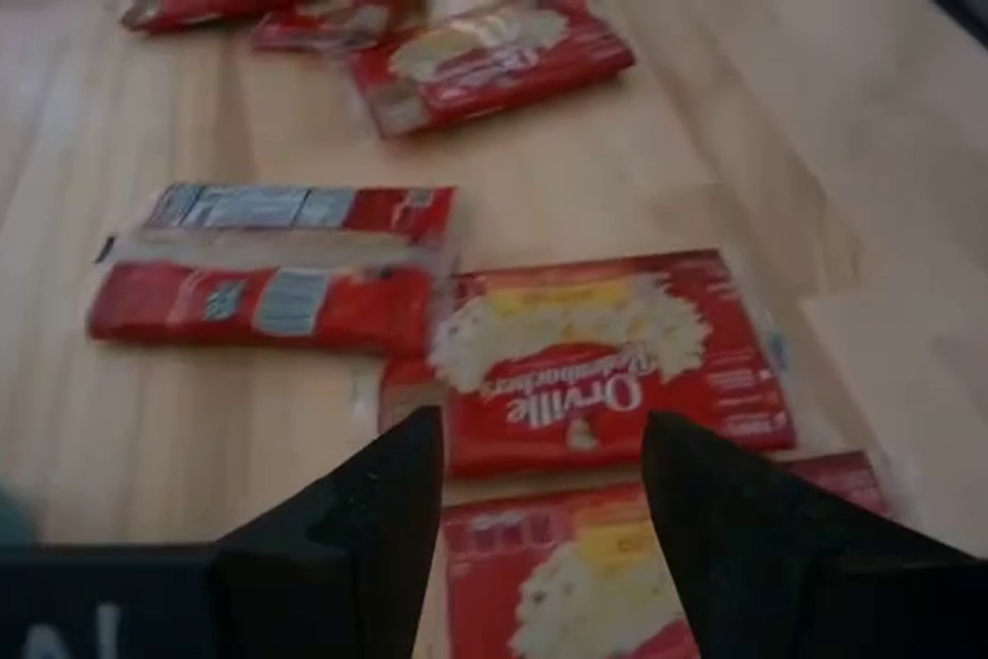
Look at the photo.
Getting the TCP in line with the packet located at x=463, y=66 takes 3.2 cm left and 8.6 cm up.
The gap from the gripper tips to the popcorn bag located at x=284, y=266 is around 20.8 cm.
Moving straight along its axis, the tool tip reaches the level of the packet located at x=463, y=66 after 29.4 cm.
